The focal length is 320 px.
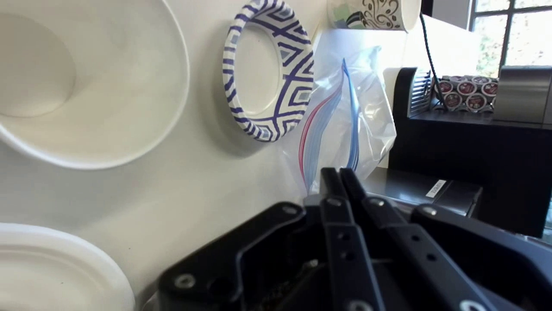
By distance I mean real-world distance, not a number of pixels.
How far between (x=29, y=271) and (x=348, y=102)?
0.362m

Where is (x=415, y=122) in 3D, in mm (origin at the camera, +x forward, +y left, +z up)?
(748, -323, 81)

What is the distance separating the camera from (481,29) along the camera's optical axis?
11.369ft

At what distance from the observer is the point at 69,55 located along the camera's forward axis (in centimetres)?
21.4

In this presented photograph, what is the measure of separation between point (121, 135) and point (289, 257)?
10.7 centimetres

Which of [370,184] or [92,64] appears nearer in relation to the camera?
[92,64]

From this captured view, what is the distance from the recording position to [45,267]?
0.223 m

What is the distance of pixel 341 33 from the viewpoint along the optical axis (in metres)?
0.508

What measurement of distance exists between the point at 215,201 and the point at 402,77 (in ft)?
1.998

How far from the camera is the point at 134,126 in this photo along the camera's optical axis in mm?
168

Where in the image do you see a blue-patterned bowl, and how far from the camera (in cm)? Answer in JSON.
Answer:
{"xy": [297, 86], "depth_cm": 40.0}

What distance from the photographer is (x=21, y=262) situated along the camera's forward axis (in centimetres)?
21.2

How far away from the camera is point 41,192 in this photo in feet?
0.717

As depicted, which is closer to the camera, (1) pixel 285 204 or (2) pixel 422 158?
(1) pixel 285 204

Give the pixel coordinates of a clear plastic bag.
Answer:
[371, 116]

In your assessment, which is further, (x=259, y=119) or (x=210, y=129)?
(x=259, y=119)

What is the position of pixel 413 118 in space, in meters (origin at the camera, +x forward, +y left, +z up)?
(0.755, -0.322, 0.091)

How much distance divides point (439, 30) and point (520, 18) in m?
3.097

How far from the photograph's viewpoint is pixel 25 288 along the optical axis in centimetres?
21.8
